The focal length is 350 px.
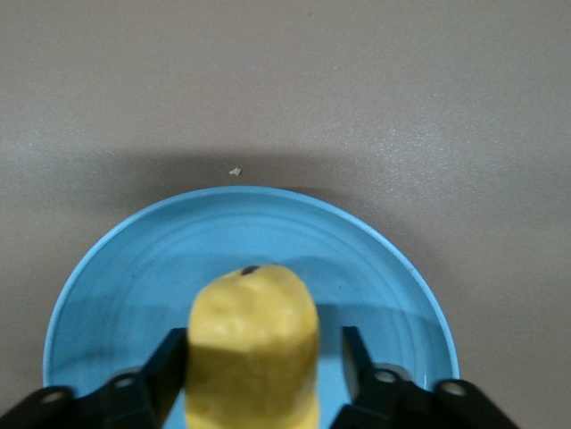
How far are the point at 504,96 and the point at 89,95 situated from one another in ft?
0.664

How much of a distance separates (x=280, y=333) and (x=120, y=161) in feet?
0.389

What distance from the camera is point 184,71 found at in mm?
168

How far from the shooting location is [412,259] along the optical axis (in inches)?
6.84

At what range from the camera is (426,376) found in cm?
16.6

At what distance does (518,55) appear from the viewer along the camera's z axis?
15.8 cm

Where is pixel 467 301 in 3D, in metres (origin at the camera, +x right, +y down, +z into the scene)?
(0.091, 0.044, 0.175)

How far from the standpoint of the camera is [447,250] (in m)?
0.172

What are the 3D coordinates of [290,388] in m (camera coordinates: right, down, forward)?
(0.001, 0.069, 0.138)

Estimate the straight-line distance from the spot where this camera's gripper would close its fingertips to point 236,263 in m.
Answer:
0.040

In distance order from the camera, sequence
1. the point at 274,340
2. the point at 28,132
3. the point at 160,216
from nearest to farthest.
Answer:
the point at 274,340 < the point at 160,216 < the point at 28,132

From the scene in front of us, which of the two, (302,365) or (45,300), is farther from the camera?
(45,300)

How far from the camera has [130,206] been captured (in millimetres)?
179

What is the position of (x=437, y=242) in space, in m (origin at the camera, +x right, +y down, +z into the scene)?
(0.075, 0.013, 0.172)

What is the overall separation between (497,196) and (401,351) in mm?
90

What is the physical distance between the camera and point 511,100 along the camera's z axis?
6.33 inches

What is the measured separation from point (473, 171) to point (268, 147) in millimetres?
100

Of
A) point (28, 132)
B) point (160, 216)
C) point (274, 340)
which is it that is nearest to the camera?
point (274, 340)

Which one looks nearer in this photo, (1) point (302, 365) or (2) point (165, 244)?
(1) point (302, 365)

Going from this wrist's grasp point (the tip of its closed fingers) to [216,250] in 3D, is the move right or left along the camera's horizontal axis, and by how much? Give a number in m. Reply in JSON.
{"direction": "left", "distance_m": 0.025}

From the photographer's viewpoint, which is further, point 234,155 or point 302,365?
point 234,155

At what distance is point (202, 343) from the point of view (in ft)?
0.451

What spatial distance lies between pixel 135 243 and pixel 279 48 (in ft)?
0.379

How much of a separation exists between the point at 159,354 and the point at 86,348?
0.228ft

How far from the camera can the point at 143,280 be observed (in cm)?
17.4

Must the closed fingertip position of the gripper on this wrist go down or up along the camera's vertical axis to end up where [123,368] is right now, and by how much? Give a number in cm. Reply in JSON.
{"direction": "down", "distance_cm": 2.2}

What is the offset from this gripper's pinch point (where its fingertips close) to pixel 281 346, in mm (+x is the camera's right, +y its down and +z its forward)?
(8, -9, -28)
